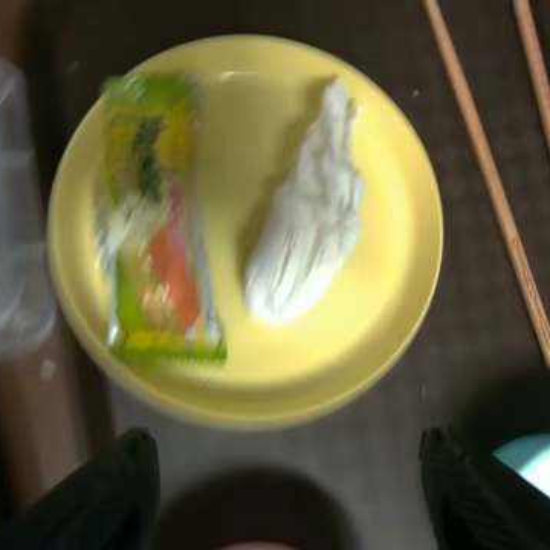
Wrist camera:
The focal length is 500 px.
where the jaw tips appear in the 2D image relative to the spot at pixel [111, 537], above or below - Above
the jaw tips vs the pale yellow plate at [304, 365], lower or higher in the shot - Lower
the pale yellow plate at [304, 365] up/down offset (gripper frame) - Down by 3.0 in
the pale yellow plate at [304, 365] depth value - 9.7 in
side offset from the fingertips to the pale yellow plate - Right by 0.4 in
